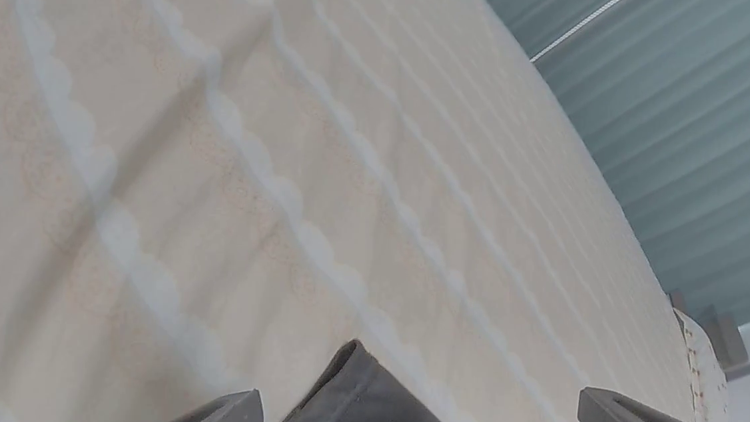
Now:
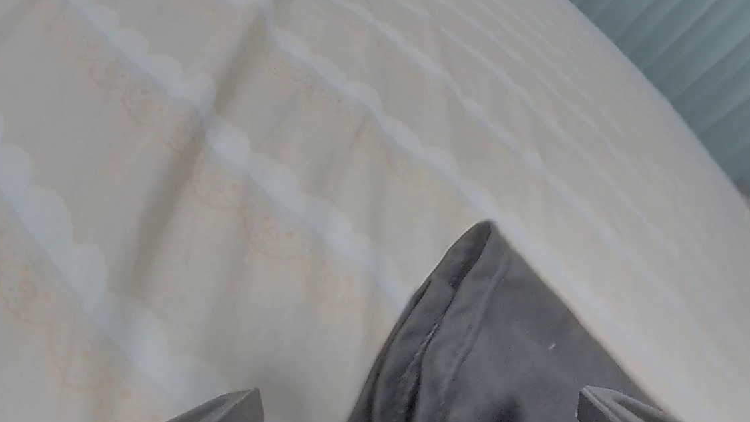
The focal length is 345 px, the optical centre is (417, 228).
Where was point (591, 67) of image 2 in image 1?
[552, 171]
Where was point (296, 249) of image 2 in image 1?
[160, 372]
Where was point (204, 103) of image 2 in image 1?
[104, 181]
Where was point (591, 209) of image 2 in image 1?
[503, 340]
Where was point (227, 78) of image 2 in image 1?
[138, 151]
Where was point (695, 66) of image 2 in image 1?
[656, 177]
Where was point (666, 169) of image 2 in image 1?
[599, 287]
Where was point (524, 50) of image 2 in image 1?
[486, 148]
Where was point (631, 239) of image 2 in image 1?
[540, 372]
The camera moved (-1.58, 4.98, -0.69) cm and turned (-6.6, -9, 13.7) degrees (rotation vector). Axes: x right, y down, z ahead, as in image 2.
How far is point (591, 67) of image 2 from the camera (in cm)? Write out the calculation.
Match in image 1: (552, 171)
Lens distortion: too large to triangulate
Depth by eye ≈ 50.5 cm
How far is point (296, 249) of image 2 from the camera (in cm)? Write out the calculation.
Match in image 1: (160, 372)
Lens distortion: too large to triangulate
Depth by eye ≈ 12.6 cm
